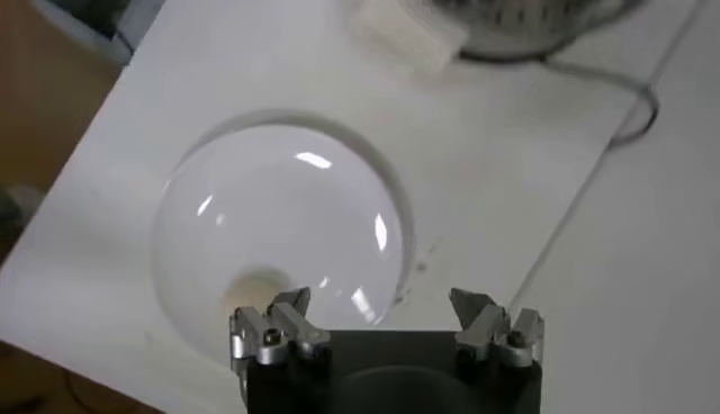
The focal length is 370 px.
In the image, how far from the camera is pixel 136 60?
1.429 ft

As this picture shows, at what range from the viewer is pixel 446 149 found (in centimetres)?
50.0

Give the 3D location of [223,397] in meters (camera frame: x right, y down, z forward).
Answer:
(-0.190, 0.255, 0.493)

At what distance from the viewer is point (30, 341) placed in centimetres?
44.8

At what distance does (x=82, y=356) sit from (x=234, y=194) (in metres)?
0.280

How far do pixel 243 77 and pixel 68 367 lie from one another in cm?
42.4

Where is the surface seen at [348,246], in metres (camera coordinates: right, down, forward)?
(-0.021, 0.051, 0.491)

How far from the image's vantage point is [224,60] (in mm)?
448

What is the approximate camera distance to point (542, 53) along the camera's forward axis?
0.493m

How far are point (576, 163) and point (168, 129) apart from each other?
554 millimetres

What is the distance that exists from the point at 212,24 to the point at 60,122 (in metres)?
0.958

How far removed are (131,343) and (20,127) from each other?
101.4 cm

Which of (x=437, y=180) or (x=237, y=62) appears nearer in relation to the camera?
(x=237, y=62)

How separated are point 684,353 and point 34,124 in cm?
163.7

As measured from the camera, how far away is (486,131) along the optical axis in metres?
0.505

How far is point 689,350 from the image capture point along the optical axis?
59.7 cm

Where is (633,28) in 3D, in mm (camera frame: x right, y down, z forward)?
(386, -257, 523)

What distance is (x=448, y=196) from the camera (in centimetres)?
50.8

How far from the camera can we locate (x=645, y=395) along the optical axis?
59.3 centimetres
